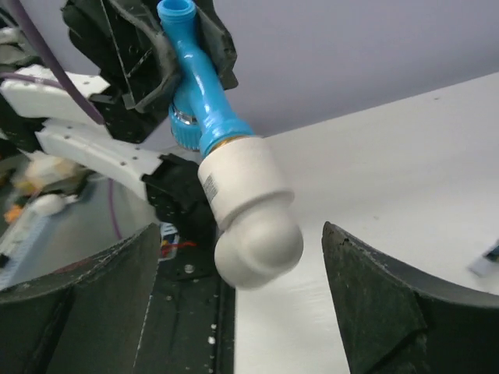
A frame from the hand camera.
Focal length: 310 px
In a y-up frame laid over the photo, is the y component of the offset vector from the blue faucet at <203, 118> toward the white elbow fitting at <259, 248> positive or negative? negative
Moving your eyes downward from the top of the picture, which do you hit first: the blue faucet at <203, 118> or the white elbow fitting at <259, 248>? the blue faucet
